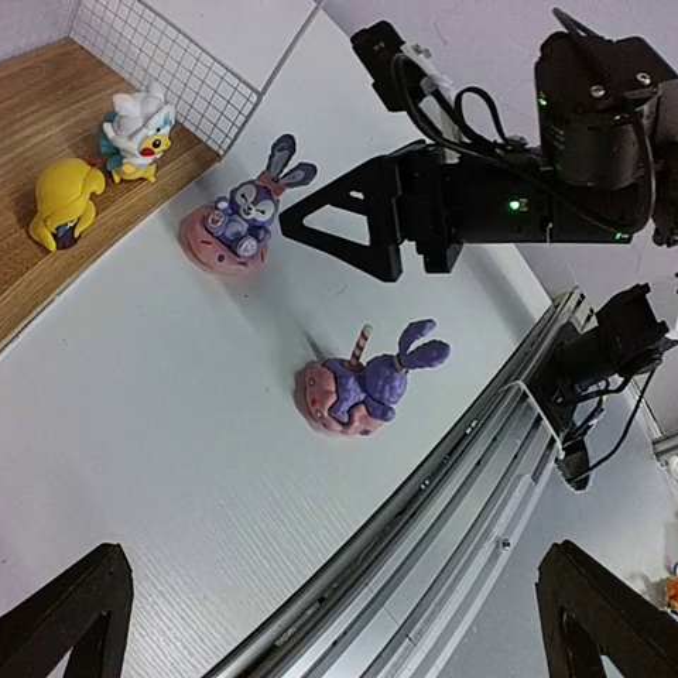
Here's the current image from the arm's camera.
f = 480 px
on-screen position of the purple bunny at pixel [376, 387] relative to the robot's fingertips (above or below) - above
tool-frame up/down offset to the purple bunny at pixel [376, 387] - 7.6 cm down
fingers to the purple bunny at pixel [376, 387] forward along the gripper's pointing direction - 20.1 cm
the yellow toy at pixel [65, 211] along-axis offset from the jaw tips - 16.1 cm
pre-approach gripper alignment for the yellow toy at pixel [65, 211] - 14.1 cm to the left; 5.1 cm up
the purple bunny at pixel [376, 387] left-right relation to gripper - right
